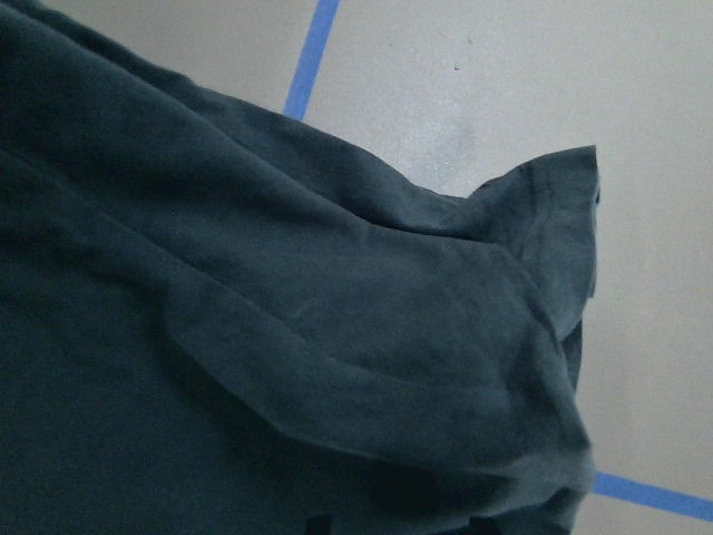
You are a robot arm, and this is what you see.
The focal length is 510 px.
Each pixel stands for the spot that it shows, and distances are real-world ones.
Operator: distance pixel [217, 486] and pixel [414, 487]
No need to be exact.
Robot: About 3 inches apart.
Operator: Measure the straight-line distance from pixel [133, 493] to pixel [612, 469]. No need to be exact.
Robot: Close to 8 inches.
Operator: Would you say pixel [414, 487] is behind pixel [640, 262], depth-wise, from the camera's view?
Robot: No
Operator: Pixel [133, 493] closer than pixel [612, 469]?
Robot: Yes
